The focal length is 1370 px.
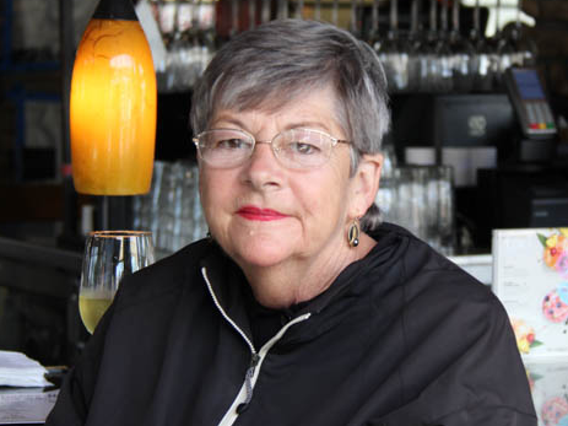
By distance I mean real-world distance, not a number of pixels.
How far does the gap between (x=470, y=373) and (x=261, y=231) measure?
0.96 feet

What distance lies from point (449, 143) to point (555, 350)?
1.85m

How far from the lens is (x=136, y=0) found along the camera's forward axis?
3918 mm

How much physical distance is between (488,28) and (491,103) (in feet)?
5.80

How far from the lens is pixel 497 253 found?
2.14 metres

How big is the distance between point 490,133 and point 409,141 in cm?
24

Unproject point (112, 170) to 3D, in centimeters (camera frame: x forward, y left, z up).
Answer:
(229, 29, 7)

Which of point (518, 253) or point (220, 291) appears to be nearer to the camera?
point (220, 291)

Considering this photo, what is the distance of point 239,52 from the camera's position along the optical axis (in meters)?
1.58

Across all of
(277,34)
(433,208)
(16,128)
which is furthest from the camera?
(16,128)

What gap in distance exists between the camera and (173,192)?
11.7 feet

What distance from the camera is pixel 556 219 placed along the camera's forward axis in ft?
12.3

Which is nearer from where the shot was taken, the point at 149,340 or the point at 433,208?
the point at 149,340

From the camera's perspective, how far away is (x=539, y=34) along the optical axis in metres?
4.85

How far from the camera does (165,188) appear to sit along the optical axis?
3631 mm

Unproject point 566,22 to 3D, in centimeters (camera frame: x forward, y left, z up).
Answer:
(475, -97, 66)

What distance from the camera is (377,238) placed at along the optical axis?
171cm

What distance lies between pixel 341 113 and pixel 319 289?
0.21 meters

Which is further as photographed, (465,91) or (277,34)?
(465,91)

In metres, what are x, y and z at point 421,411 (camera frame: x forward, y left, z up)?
(1.41, -0.14, -0.21)

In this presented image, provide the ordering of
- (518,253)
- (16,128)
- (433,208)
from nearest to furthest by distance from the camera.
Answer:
(518,253), (433,208), (16,128)

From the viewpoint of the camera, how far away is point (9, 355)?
88.3 inches

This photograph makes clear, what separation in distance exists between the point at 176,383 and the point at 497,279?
0.76 m
